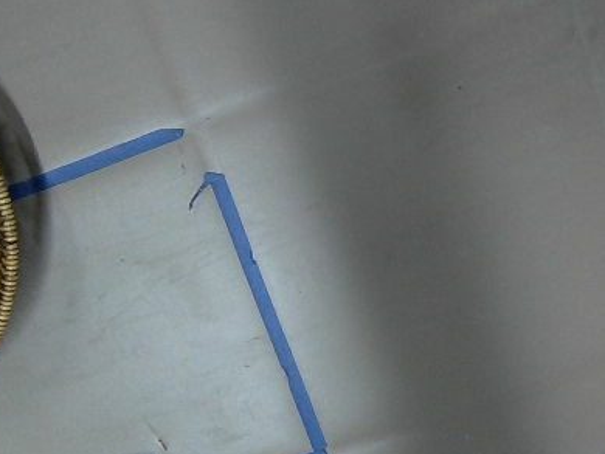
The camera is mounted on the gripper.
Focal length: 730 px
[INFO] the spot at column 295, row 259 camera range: 18 inches
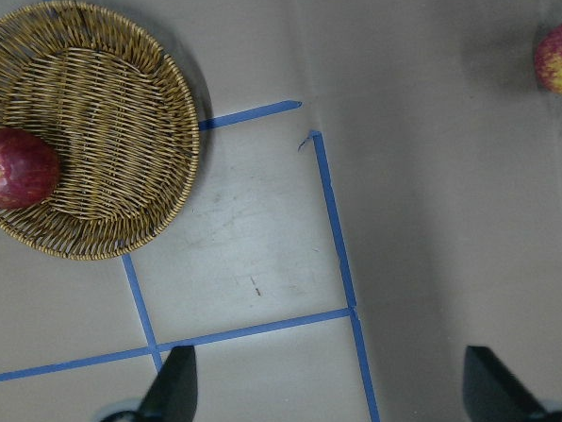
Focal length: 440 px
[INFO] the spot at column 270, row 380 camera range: 20 inches
